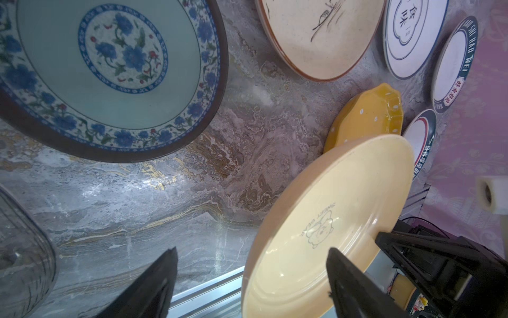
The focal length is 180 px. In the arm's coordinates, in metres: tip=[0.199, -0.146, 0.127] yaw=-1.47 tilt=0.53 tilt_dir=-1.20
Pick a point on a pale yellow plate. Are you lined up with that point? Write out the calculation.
Pale yellow plate: pixel (371, 115)
Where the gripper would land: (196, 174)
Offset right in the image: about 0.290 m
Offset up in the image: about 0.040 m
Image right, in the arm's axes = (cos(yaw), sin(yaw)) = (cos(-1.47), sin(-1.47)) = (0.101, -0.995)
Image up, in the arm's axes = (-sin(yaw), cos(yaw)) = (0.995, 0.101)
Move = offset right * image right + offset up * image up = 0.290 * (0.101, -0.995) + 0.040 * (0.995, 0.101) = (0.069, -0.285) m
Goal = tip + move = (0.199, -0.146) + (0.069, -0.285) = (0.268, -0.431) m
Length of the move = sqrt(0.069^2 + (-0.285)^2) = 0.293 m
Lined up (within 0.02 m)? 0.293 >= 0.02, so no
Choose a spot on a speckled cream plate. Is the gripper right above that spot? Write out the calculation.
Speckled cream plate: pixel (320, 34)
Where the gripper would land: (196, 174)
Offset right in the image: about 0.153 m
Offset up in the image: about 0.134 m
Image right, in the arm's axes = (cos(yaw), sin(yaw)) = (cos(-1.47), sin(-1.47)) = (0.101, -0.995)
Image up, in the arm's axes = (-sin(yaw), cos(yaw)) = (0.995, 0.101)
Move = offset right * image right + offset up * image up = 0.153 * (0.101, -0.995) + 0.134 * (0.995, 0.101) = (0.149, -0.139) m
Goal = tip + move = (0.199, -0.146) + (0.149, -0.139) = (0.348, -0.285) m
Length of the move = sqrt(0.149^2 + (-0.139)^2) = 0.204 m
Lined up (within 0.02 m)? 0.204 >= 0.02, so no
